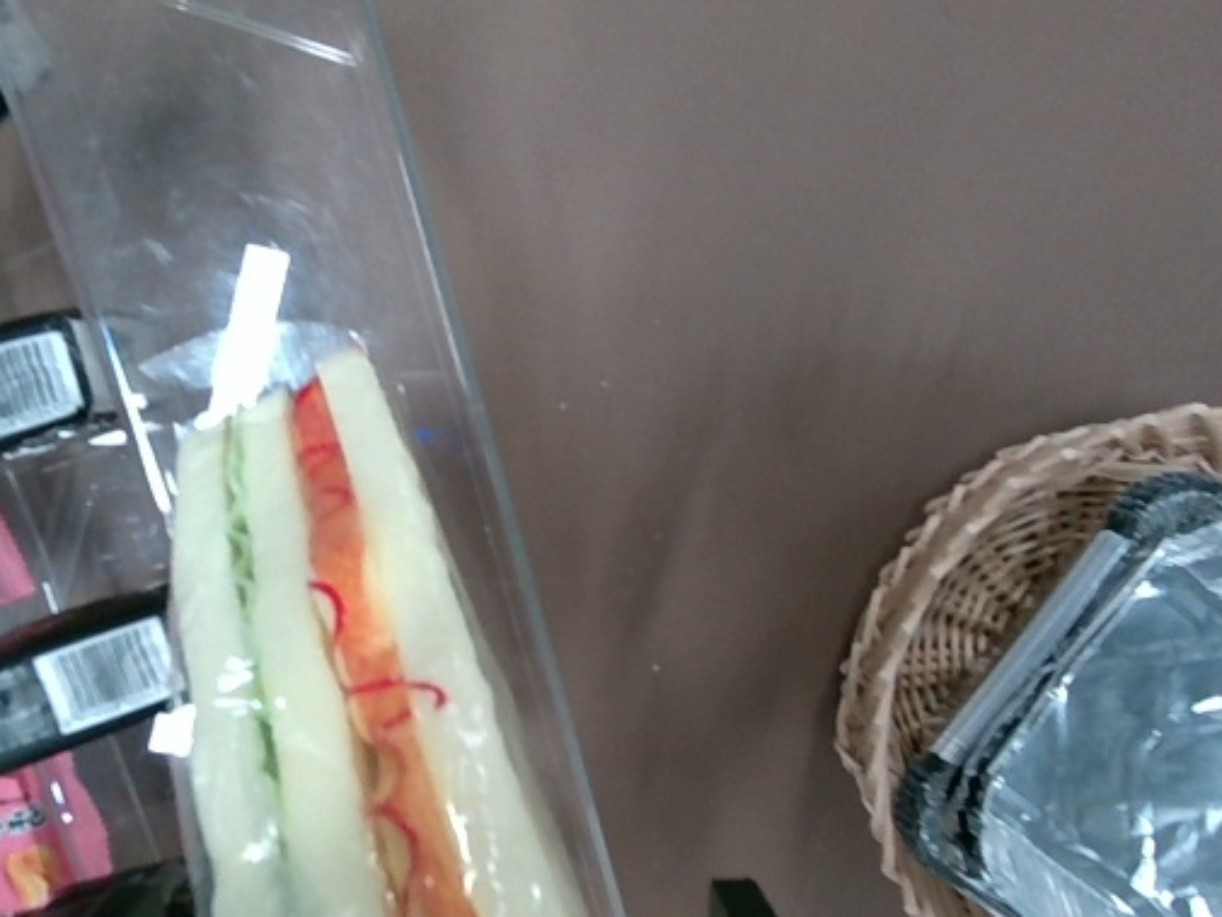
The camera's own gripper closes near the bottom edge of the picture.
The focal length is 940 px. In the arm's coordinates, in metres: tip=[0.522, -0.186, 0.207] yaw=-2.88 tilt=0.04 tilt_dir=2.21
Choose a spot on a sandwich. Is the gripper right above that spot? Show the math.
Sandwich: pixel (354, 789)
Spot straight below the gripper: (445, 890)
Offset right in the image ~ -0.013 m
Offset up in the image ~ 0.020 m
Image right, in the arm's axes = (cos(yaw), sin(yaw)) = (cos(-2.88), sin(-2.88)) = (-0.966, -0.259)
Image up, in the arm's axes = (-sin(yaw), cos(yaw)) = (0.259, -0.966)
Move = offset right * image right + offset up * image up = -0.013 * (-0.966, -0.259) + 0.020 * (0.259, -0.966) = (0.018, -0.016) m
Goal = tip + move = (0.522, -0.186) + (0.018, -0.016) = (0.540, -0.202) m
Distance to move = sqrt(0.018**2 + (-0.016)**2) = 0.024 m
Lined up (within 0.02 m)? 0.024 >= 0.02, so no
